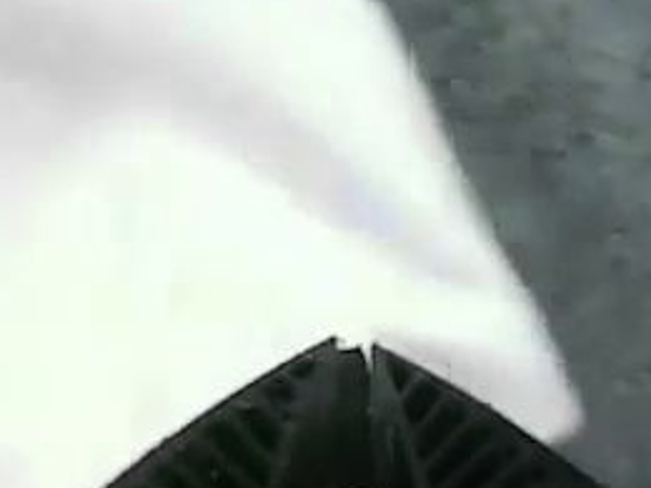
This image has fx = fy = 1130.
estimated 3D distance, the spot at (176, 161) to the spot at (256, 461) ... 0.074 metres.
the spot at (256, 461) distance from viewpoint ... 0.114 metres.
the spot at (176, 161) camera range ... 0.178 metres.
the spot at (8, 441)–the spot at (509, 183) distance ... 0.091 metres.
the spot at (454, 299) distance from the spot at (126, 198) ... 0.054 metres.
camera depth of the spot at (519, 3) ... 0.171 metres.
